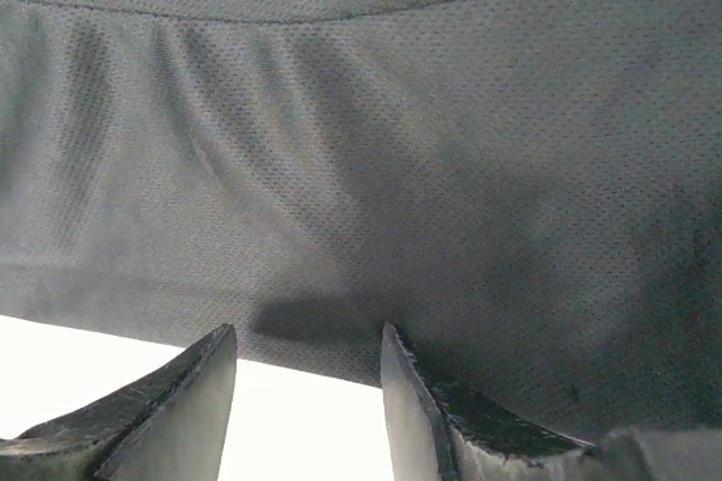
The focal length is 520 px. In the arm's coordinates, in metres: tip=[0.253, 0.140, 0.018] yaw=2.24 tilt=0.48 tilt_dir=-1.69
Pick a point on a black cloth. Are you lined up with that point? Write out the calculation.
Black cloth: pixel (476, 156)
Spot straight below the gripper: (314, 327)
Error right in the image ≈ 0.039 m
Error up in the image ≈ 0.056 m
Image right, in the arm's axes = (cos(yaw), sin(yaw)) = (cos(2.24), sin(2.24)) = (-0.620, 0.784)
Image up, in the arm's axes = (-sin(yaw), cos(yaw)) = (-0.784, -0.620)
Move = error right * image right + error up * image up = 0.039 * (-0.620, 0.784) + 0.056 * (-0.784, -0.620) = (-0.068, -0.004) m
Goal = tip + move = (0.253, 0.140) + (-0.068, -0.004) = (0.185, 0.136) m
Distance to move = sqrt((-0.068)^2 + (-0.004)^2) = 0.068 m
Lined up (within 0.02 m)? 0.068 >= 0.02, so no
